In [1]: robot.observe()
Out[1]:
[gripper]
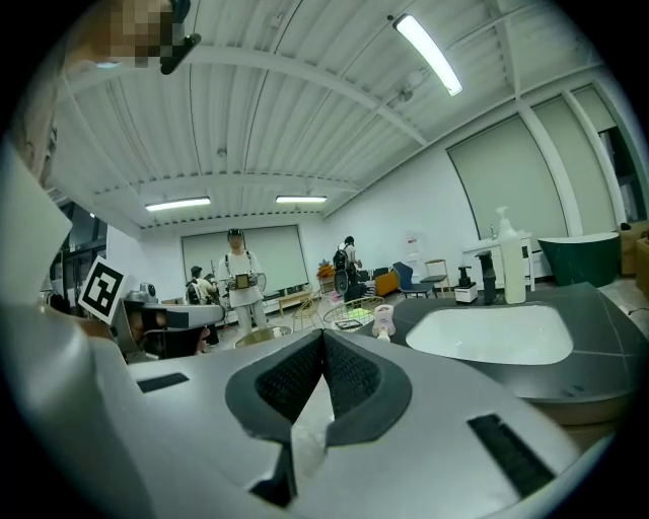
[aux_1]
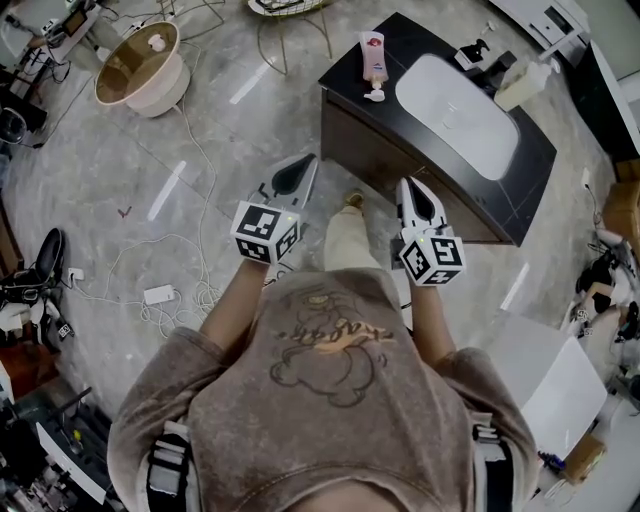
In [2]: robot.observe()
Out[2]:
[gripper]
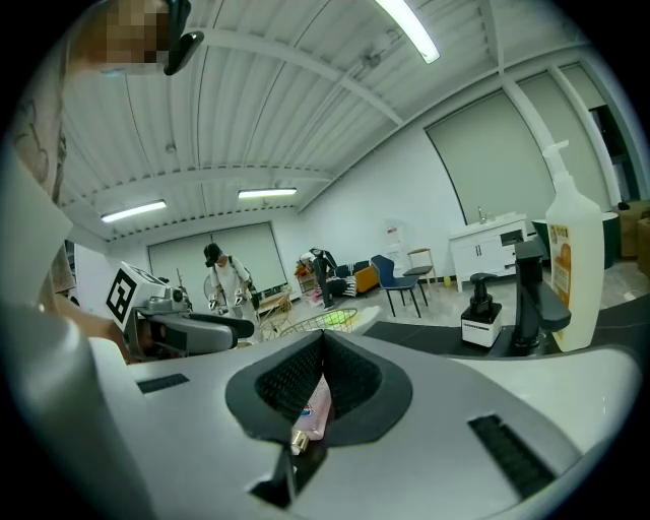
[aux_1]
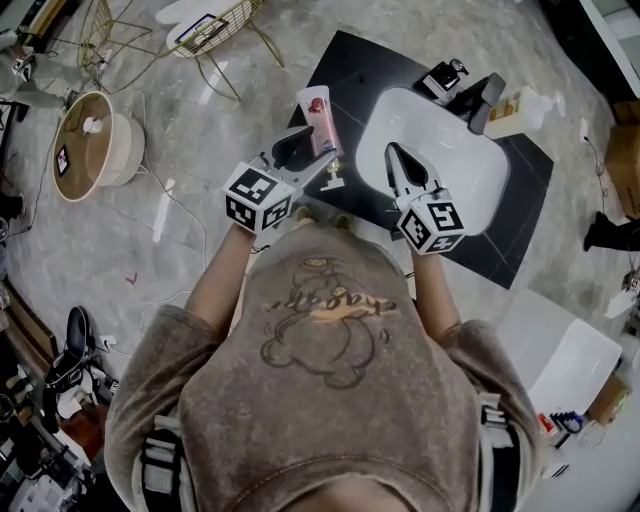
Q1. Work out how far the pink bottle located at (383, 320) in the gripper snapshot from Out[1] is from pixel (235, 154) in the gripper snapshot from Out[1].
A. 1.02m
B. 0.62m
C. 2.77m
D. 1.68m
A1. C. 2.77m

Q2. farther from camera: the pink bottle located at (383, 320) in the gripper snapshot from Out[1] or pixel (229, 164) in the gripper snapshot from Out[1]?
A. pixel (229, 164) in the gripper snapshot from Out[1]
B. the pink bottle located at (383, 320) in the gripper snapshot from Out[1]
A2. A. pixel (229, 164) in the gripper snapshot from Out[1]

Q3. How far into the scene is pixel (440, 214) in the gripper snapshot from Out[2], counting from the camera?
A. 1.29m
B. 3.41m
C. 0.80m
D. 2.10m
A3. D. 2.10m

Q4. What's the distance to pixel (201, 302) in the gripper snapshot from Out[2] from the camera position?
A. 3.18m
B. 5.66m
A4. A. 3.18m

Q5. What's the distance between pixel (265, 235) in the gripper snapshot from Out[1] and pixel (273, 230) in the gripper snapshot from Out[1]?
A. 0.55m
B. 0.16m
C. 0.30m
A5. C. 0.30m

